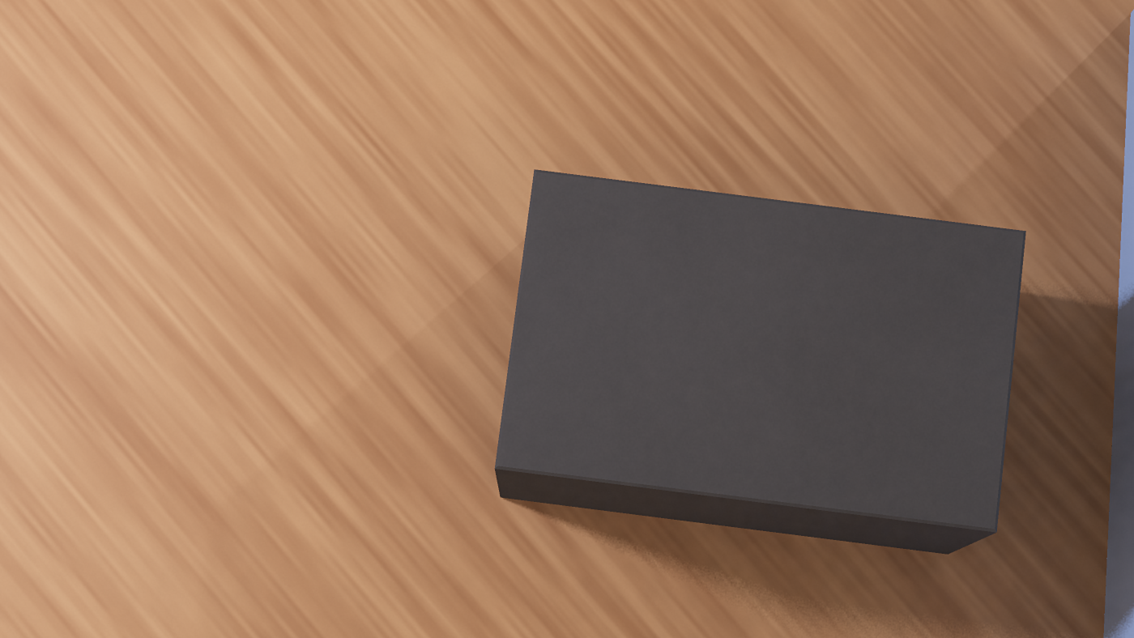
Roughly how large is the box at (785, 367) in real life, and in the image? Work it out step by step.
Physical size ≈ 13.6 cm
Opposite edges: (513, 333), (1010, 395)
Apparent size = √((1010 - 513)² + (395 - 333)²) = 501 px
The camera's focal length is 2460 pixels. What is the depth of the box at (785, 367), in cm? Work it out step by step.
Distance from the camera = focal length × physical size / apparent size = 2460 × 13.6 / 501 = 66.8 cm
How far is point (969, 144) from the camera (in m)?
0.768
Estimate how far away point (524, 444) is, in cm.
66.7
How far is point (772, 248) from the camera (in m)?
0.676
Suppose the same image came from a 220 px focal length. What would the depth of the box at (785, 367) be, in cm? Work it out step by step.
Distance from the camera = focal length × physical size / apparent size = 220 × 13.6 / 501 = 6.0 cm
